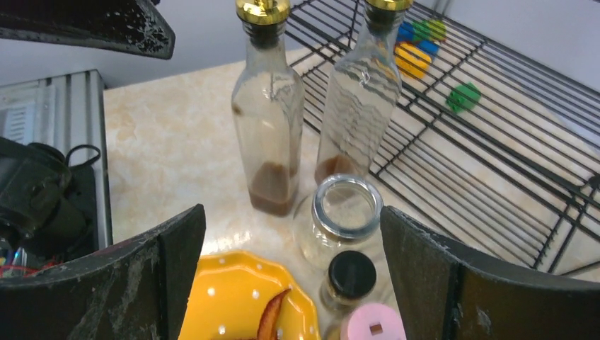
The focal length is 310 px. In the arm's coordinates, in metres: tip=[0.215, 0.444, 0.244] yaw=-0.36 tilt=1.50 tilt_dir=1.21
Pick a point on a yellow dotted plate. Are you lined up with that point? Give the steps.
Yellow dotted plate: pixel (238, 281)
Spot straight below the gripper: (283, 312)
Gap right in the picture ≈ -0.051 m
Gap up in the picture ≈ 0.032 m
Picture right, in the arm's axes = (cos(yaw), sin(yaw)) = (cos(-0.36), sin(-0.36)) = (0.936, -0.352)
Picture up, in the arm's axes = (-sin(yaw), cos(yaw)) = (0.352, 0.936)
Move = gap right * picture right + gap up * picture up = -0.051 * (0.936, -0.352) + 0.032 * (0.352, 0.936) = (-0.036, 0.048) m
Target = tip + move = (0.215, 0.444) + (-0.036, 0.048) = (0.179, 0.492) m
Length of the move = sqrt((-0.036)^2 + 0.048^2) = 0.060 m
Lined up (within 0.02 m)? 0.060 >= 0.02, so no
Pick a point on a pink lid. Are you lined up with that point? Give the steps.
Pink lid: pixel (373, 322)
Spot straight below the gripper: (283, 312)
Gap right in the picture ≈ 0.069 m
Gap up in the picture ≈ -0.026 m
Picture right, in the arm's axes = (cos(yaw), sin(yaw)) = (cos(-0.36), sin(-0.36)) = (0.936, -0.352)
Picture up, in the arm's axes = (-sin(yaw), cos(yaw)) = (0.352, 0.936)
Move = gap right * picture right + gap up * picture up = 0.069 * (0.936, -0.352) + (-0.026) * (0.352, 0.936) = (0.055, -0.049) m
Target = tip + move = (0.215, 0.444) + (0.055, -0.049) = (0.270, 0.395) m
Length of the move = sqrt(0.055^2 + (-0.049)^2) = 0.074 m
Lined up (within 0.02 m)? 0.074 >= 0.02, so no
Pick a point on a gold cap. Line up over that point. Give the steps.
Gold cap: pixel (261, 13)
Spot straight below the gripper: (283, 312)
Gap right in the picture ≈ -0.022 m
Gap up in the picture ≈ 0.116 m
Picture right, in the arm's axes = (cos(yaw), sin(yaw)) = (cos(-0.36), sin(-0.36)) = (0.936, -0.352)
Picture up, in the arm's axes = (-sin(yaw), cos(yaw)) = (0.352, 0.936)
Move = gap right * picture right + gap up * picture up = -0.022 * (0.936, -0.352) + 0.116 * (0.352, 0.936) = (0.020, 0.116) m
Target = tip + move = (0.215, 0.444) + (0.020, 0.116) = (0.235, 0.560) m
Length of the move = sqrt(0.020^2 + 0.116^2) = 0.118 m
Lined up already (within 0.02 m)? 0.118 >= 0.02, so no
